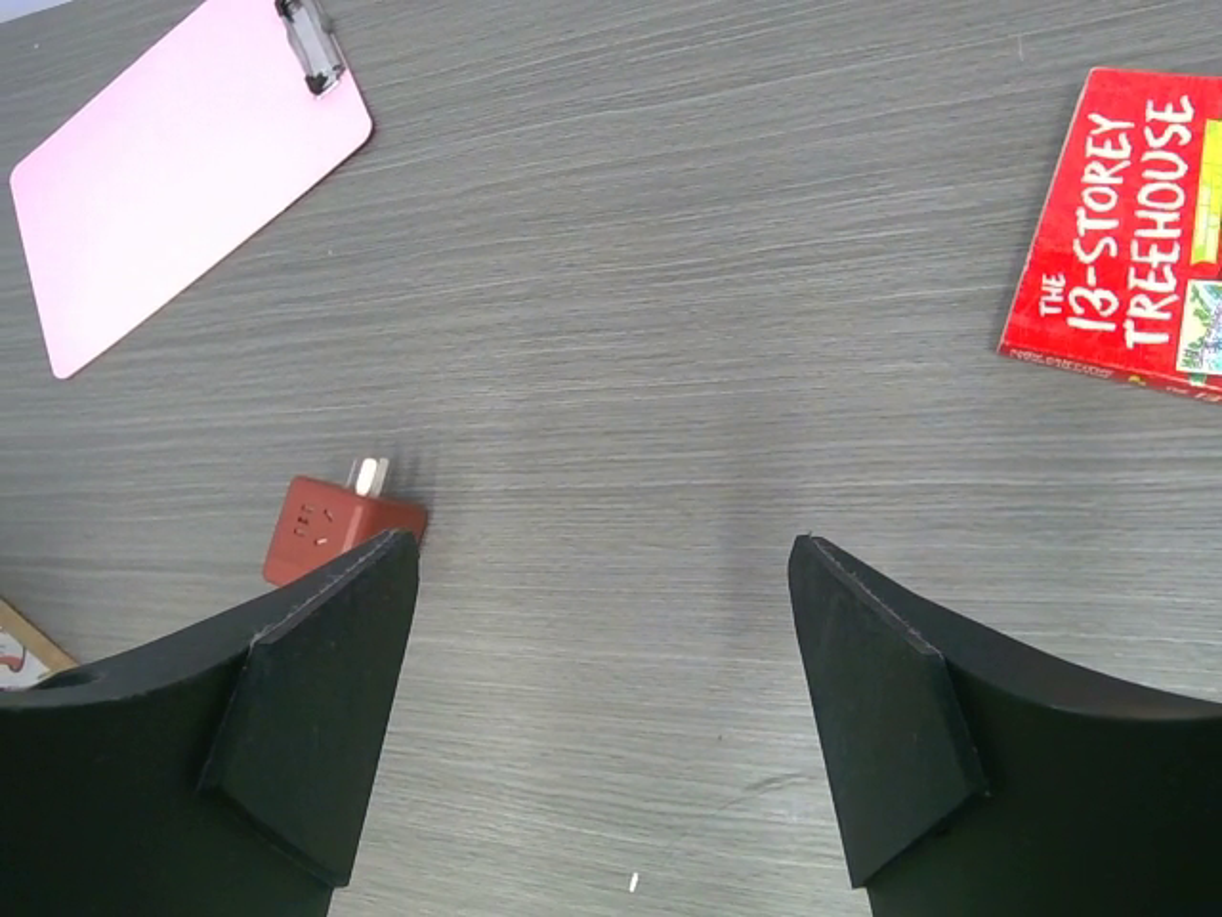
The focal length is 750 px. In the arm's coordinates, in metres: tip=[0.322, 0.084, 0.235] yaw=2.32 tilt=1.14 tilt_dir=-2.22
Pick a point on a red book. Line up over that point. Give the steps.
Red book: at (1127, 230)
Spot straight below the gripper: (773, 598)
Gap right in the image: about 0.159 m
Gap up in the image: about 0.149 m
Image right, in the arm's axes = (cos(yaw), sin(yaw)) = (cos(2.32), sin(2.32)) = (-0.681, 0.732)
Image up, in the arm's axes = (-sin(yaw), cos(yaw)) = (-0.732, -0.681)
Move = gap right * image right + gap up * image up = 0.159 * (-0.681, 0.732) + 0.149 * (-0.732, -0.681) = (-0.217, 0.015) m
Target = tip + move = (0.322, 0.084) + (-0.217, 0.015) = (0.105, 0.099) m
Length of the move = sqrt((-0.217)^2 + 0.015^2) = 0.218 m
Lined up before moving (within 0.02 m)? 0.218 >= 0.02, so no
